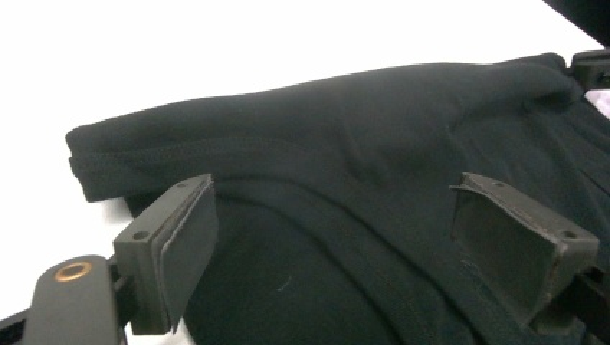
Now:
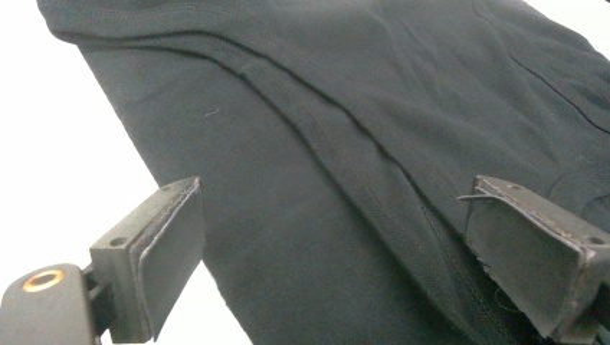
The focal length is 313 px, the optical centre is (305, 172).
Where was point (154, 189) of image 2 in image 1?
hidden
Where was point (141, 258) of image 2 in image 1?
on the gripper
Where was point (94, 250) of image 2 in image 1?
on the gripper
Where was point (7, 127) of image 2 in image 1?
out of view
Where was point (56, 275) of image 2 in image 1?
on the gripper
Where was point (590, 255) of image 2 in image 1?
on the gripper
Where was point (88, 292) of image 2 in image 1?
on the gripper
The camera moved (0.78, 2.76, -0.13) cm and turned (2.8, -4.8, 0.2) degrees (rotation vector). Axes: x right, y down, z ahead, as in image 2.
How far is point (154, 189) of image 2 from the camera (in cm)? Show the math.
Same point in image 1: hidden, so can't triangulate
Depth by eye: about 12.5 cm
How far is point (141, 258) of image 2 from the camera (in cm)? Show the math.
Same point in image 1: it moves with the camera, so can't triangulate
Depth by eye: about 6.4 cm
